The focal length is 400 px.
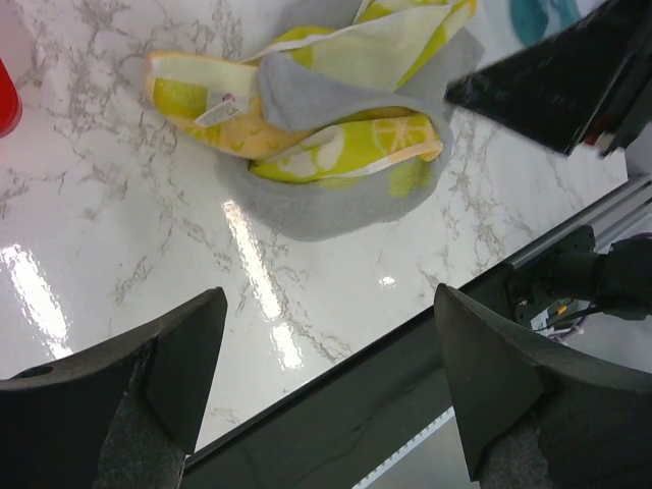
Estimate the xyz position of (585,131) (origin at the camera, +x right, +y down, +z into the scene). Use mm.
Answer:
(131, -59, 204)

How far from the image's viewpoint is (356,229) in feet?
1.228

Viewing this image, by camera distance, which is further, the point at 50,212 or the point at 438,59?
the point at 438,59

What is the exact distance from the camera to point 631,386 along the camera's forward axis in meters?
0.061

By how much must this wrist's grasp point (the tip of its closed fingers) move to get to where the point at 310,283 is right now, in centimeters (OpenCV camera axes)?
(-1.8, 1.6, 22.0)

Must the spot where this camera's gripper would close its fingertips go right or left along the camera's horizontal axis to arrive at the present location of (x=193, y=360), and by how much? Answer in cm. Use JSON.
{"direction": "left", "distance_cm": 3.8}

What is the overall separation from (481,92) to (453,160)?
22.5 centimetres

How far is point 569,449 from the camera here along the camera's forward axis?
0.212 ft

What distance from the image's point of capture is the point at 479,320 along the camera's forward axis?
0.106 meters

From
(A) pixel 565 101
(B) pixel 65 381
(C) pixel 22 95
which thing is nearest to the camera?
(B) pixel 65 381

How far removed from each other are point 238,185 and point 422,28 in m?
0.221

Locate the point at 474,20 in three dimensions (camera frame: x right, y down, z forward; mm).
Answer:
(163, -257, 452)

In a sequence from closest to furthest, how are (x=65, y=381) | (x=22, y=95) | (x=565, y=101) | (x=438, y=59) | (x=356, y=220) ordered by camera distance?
1. (x=65, y=381)
2. (x=565, y=101)
3. (x=22, y=95)
4. (x=356, y=220)
5. (x=438, y=59)

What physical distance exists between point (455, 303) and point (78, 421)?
0.101 m

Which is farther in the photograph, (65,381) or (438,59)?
(438,59)

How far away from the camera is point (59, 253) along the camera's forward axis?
27.3 centimetres

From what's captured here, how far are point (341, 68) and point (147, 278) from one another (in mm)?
235

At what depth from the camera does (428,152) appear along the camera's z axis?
0.315m

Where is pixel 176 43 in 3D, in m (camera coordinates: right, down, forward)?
(-0.118, -0.154, 0.301)

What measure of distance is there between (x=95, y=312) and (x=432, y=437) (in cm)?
37.7

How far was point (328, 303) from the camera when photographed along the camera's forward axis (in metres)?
0.381

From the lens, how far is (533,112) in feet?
0.713

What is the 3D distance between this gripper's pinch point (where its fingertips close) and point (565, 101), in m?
0.166

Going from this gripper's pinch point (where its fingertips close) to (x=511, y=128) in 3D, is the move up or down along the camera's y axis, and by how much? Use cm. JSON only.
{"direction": "up", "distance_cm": 8.5}

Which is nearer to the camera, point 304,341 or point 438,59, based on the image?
point 304,341

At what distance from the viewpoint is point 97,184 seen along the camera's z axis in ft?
0.924

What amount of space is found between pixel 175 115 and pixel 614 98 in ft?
0.876
